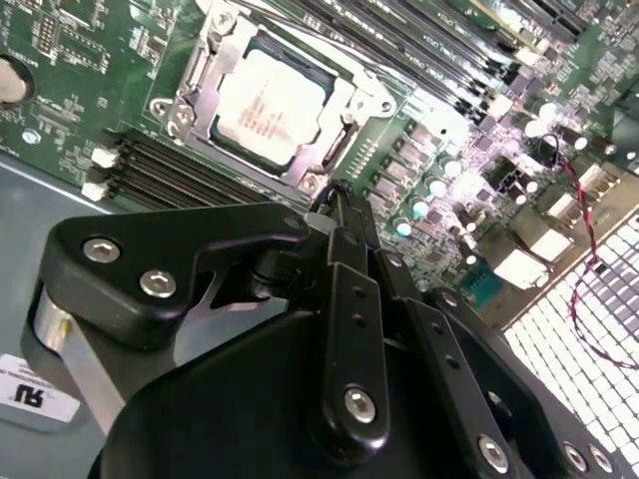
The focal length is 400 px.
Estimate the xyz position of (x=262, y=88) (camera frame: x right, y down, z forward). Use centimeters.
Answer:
(-2.6, -6.8, 18.1)

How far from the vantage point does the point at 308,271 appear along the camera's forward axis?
115 mm

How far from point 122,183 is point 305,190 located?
96mm

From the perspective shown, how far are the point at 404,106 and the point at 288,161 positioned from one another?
63 millimetres

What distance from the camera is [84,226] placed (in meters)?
0.076

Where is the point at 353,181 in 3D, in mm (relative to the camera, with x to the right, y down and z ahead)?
(19, -30, 213)

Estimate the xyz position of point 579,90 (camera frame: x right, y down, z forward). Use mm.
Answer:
(125, -70, 187)

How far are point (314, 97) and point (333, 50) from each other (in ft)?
0.073

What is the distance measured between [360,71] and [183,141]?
0.094 m

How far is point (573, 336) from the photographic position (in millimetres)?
180

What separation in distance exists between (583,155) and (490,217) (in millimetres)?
54

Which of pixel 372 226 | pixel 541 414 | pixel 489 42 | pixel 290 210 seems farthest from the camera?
pixel 489 42

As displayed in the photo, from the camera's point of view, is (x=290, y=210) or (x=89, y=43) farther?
(x=89, y=43)

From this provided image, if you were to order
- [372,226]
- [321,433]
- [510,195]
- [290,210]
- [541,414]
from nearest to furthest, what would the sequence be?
[321,433] < [541,414] < [290,210] < [372,226] < [510,195]

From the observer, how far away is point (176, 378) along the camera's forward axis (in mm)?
64

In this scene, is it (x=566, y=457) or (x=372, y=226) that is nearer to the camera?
(x=566, y=457)

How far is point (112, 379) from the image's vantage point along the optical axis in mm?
66

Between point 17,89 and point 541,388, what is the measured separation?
0.788ft

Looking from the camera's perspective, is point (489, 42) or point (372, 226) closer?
point (372, 226)

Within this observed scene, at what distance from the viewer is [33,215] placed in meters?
0.190

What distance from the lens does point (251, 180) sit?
21.2 cm

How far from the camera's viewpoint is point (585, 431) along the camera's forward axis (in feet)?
0.291

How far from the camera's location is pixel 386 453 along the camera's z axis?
0.066 meters
